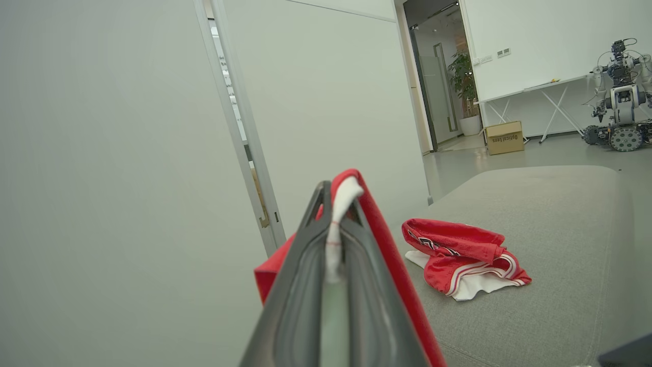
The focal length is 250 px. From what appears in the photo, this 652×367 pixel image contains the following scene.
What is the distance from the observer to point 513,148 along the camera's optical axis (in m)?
3.002

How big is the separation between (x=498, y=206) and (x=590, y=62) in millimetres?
3300

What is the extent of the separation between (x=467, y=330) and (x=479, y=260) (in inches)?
5.58

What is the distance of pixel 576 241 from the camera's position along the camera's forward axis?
0.507m

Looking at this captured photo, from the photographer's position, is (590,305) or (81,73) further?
(81,73)

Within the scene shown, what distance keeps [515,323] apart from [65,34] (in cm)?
104.7

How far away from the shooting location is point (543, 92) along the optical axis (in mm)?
3027

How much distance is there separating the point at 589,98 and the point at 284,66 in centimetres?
373.2

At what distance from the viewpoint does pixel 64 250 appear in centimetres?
51.3

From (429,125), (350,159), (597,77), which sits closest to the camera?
(350,159)

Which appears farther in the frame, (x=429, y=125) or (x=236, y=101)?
(x=429, y=125)

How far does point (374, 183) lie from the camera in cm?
114.9

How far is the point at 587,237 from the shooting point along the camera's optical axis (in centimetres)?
51.3

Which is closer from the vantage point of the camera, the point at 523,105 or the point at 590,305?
the point at 590,305

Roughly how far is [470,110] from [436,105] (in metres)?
0.873

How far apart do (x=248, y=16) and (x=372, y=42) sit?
0.624m

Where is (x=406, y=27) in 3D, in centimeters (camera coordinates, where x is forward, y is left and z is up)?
(402.8, -130.6, 242.1)

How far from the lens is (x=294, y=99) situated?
906mm

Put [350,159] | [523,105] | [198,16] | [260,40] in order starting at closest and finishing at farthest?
[198,16], [260,40], [350,159], [523,105]

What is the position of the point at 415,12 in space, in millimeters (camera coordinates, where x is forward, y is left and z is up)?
(4251, -1543, 2833)

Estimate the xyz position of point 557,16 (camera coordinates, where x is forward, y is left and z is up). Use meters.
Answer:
(2.659, -2.608, 1.811)

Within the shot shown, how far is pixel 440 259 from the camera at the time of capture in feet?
1.596

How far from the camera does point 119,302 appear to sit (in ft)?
1.868
